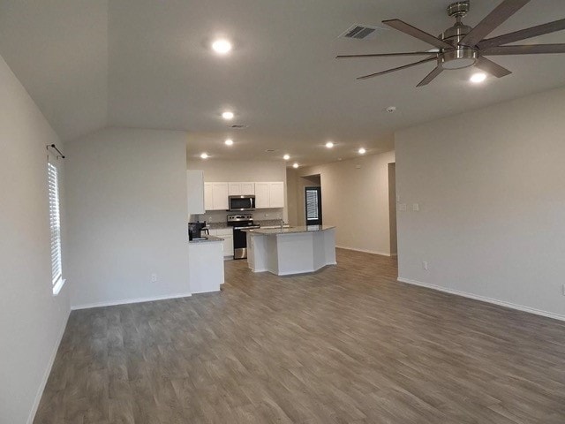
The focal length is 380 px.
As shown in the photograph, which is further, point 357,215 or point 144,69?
point 357,215

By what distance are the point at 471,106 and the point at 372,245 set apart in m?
5.62

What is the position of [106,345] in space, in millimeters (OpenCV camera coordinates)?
(-1850, 1405, 3990)

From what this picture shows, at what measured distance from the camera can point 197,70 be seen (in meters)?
3.40

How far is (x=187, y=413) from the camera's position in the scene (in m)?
2.63

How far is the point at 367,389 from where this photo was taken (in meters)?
2.88

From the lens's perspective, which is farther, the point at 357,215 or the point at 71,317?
the point at 357,215

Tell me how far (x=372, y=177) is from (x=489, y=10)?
7.72 meters

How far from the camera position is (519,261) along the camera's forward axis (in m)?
4.79

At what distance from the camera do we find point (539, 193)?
4555mm

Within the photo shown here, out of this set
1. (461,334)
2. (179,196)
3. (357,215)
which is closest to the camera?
(461,334)

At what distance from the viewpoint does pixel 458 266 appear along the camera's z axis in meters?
5.58

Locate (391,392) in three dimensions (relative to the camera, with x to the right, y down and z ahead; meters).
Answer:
(0.81, 1.34, 2.82)

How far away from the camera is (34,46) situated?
2332 mm

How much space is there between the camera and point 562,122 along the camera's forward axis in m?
4.31

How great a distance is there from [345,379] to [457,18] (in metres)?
2.71

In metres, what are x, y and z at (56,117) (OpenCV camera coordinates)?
(-2.37, -0.99, 3.99)

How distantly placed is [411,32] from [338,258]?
7.82 meters

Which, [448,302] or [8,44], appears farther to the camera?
[448,302]

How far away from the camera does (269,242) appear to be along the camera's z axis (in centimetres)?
795

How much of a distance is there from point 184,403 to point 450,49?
2.97m

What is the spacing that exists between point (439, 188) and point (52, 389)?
5.39m

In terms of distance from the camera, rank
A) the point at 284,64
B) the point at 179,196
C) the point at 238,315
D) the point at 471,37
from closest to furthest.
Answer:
the point at 471,37 → the point at 284,64 → the point at 238,315 → the point at 179,196
